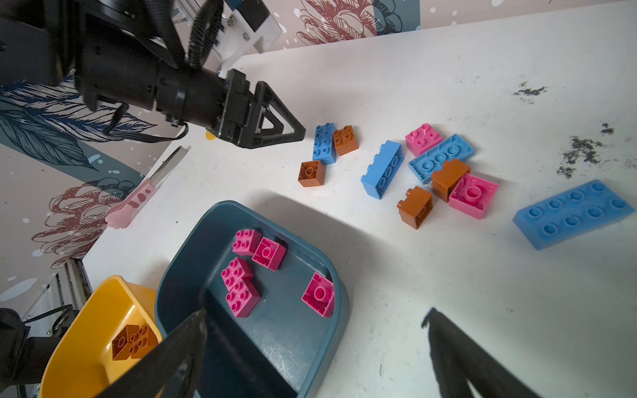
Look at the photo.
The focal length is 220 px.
**Work out how much the end effector should move sideways and vertically to point at the dark teal plastic tray at (270, 351). Give it in mm. No need to be exact.**
left 52mm, down 181mm

**The distance from the gripper fingertips to the long blue brick at (565, 221) is what? Give it in mm. No need to be exact.**
around 223mm

**Along the gripper's pointing direction, how far is the fingertip plane from the brown square four-stud plastic brick at (414, 208)? Give it in mm. No need to be exact.**
around 139mm

